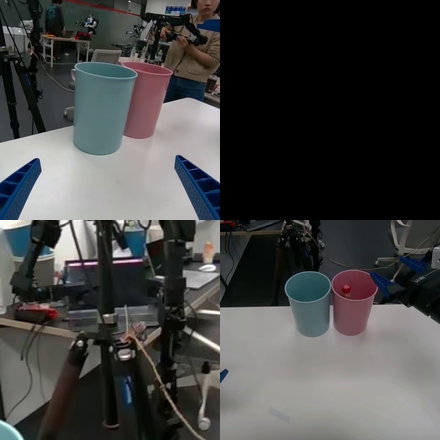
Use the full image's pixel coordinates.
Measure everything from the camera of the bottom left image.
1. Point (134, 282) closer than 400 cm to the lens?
Yes.
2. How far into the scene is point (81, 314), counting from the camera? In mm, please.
I'd say 1842 mm.
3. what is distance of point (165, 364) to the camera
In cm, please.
85.8 cm, roughly.
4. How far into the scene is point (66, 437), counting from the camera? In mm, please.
Looks like 2213 mm.
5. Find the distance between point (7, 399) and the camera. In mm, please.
It's about 2137 mm away.
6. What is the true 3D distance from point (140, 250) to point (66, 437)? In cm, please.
Looks like 119.0 cm.
